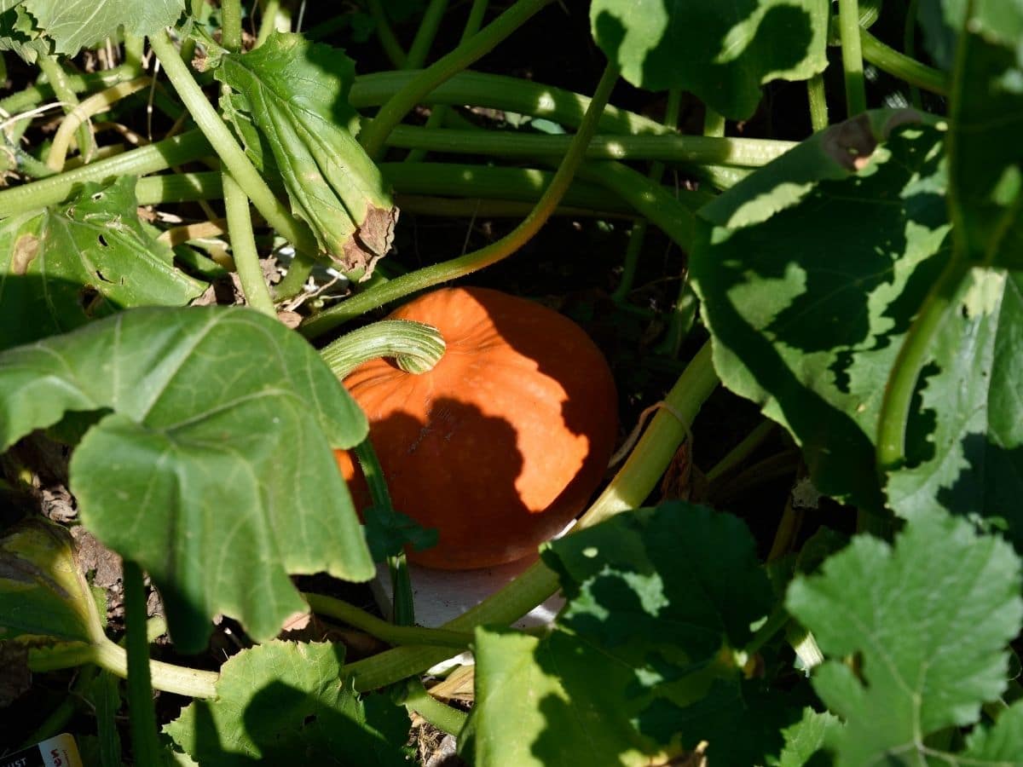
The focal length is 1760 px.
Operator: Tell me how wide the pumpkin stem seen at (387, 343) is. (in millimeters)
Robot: 41
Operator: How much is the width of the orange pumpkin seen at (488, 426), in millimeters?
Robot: 240
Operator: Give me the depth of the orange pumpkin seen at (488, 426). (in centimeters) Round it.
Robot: 152
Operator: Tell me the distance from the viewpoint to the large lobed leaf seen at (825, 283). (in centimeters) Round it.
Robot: 125
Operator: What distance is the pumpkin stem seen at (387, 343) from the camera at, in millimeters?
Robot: 1504
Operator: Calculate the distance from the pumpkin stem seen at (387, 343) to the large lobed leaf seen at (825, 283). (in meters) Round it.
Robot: 0.42
